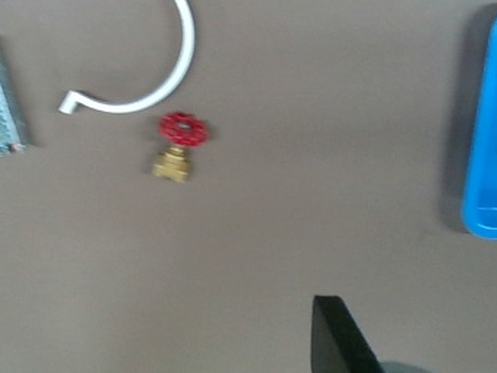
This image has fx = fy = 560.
Q: lateral/vertical alignment correction for the small red-handled valve at (187, 132)
A: Right 16 mm, then up 4 mm
Q: Relative to my gripper, is the white curved clip at (76, 99) on the left or the right?
A: Left
Q: How far must you still advance to be level with the white curved clip at (76, 99)?
A: 434 mm
Q: Along the direction of approach, how far does the small red-handled valve at (187, 132) lie ahead of the tips?
A: 430 mm
